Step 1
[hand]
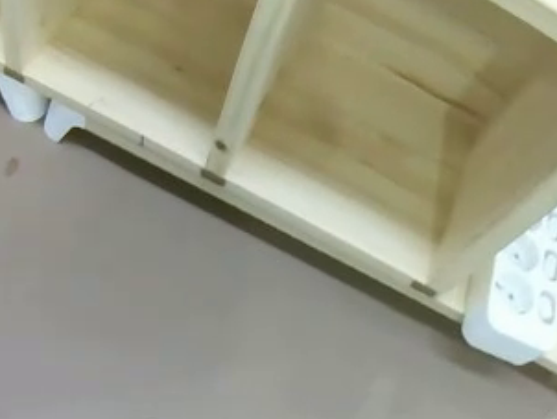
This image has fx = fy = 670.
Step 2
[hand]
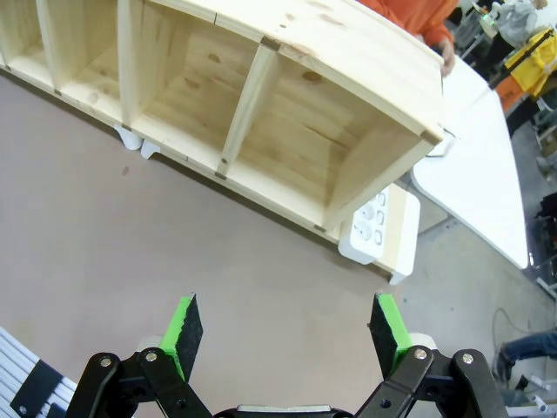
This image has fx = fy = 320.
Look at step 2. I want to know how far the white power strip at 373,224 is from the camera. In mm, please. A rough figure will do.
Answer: 541
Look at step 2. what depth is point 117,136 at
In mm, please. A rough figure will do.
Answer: 536
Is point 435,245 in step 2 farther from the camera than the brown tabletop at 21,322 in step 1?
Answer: yep
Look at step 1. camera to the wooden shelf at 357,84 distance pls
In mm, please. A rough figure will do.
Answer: 592
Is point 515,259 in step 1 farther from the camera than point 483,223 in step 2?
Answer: nope
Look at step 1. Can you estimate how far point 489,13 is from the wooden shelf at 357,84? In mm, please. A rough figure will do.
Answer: 137
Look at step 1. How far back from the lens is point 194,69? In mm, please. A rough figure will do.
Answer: 555
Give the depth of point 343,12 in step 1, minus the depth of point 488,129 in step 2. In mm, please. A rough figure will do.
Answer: -575
